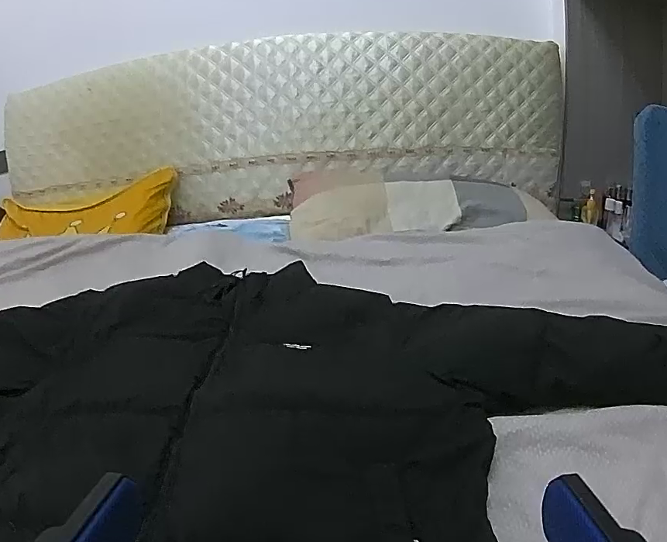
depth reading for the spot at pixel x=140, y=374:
51 cm
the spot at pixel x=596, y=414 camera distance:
45 cm
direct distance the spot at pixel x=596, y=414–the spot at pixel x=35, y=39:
180 cm
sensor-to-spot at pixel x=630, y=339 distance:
49 cm
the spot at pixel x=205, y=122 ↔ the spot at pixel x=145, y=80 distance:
24 cm
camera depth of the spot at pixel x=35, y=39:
125 cm
